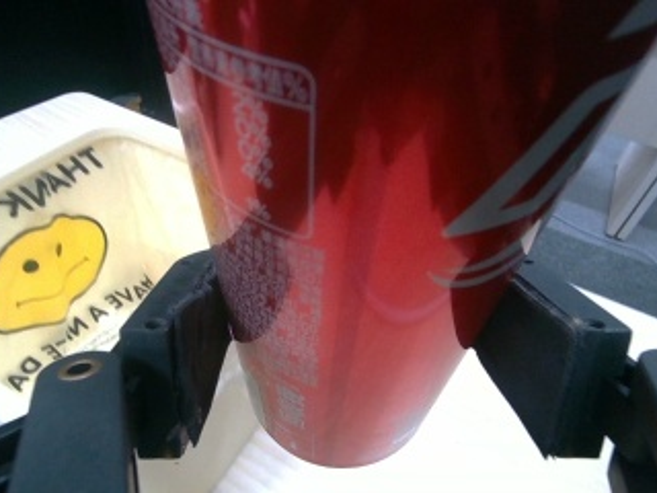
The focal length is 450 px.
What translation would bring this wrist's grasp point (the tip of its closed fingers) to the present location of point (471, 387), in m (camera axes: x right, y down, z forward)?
(0.099, 0.096, 0.215)

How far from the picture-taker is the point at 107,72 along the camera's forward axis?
4.637ft

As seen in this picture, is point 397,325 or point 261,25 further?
point 397,325

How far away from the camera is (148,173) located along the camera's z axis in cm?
27.9

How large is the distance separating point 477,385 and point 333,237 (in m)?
0.31

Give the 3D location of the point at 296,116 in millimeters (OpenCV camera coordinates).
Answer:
(-3, -13, 44)

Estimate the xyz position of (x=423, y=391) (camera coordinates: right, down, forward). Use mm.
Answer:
(18, 28, 86)

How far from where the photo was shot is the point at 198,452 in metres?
0.21

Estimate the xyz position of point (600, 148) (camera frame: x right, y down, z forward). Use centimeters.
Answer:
(119.3, -42.9, 200.2)

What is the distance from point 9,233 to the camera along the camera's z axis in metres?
0.24

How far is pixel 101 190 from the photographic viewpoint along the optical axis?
0.916 ft

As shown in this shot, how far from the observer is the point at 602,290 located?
1373mm

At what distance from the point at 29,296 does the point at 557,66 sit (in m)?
0.30

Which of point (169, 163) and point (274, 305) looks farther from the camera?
point (169, 163)

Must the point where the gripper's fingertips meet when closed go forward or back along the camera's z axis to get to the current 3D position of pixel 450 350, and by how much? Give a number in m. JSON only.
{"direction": "back", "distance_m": 0.034}

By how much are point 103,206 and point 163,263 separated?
0.06 metres

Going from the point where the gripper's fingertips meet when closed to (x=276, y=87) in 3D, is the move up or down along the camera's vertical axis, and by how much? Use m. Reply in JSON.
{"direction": "up", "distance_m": 0.022}

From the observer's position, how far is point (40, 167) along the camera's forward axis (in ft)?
0.78

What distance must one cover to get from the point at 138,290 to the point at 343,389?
0.983ft

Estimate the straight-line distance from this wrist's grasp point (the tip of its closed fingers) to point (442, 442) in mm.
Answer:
231

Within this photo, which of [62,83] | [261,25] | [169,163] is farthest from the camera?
[62,83]

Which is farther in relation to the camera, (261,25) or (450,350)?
(450,350)

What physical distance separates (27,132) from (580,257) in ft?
4.98

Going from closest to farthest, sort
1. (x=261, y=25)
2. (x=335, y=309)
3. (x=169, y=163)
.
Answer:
1. (x=261, y=25)
2. (x=335, y=309)
3. (x=169, y=163)

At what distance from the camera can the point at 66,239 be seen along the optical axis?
0.885ft

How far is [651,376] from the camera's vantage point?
6.3 centimetres
